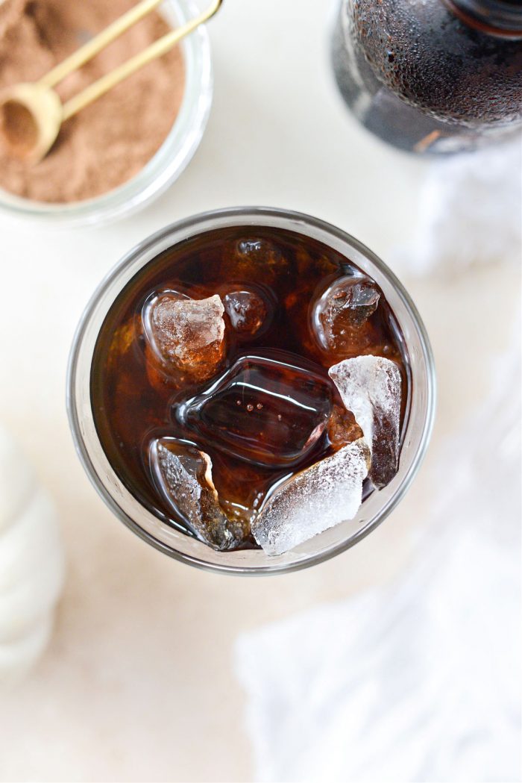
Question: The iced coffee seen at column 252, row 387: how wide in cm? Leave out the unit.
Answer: 7.8

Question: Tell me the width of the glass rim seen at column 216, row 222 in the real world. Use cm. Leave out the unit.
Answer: 8.5

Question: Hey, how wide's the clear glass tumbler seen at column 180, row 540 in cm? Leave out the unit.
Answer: 8.6

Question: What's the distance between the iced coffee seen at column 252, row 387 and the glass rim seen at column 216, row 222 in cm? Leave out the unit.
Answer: 4.0

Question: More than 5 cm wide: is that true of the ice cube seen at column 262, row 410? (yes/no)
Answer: No

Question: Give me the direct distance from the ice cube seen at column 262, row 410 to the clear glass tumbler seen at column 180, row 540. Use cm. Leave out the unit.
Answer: 3.6

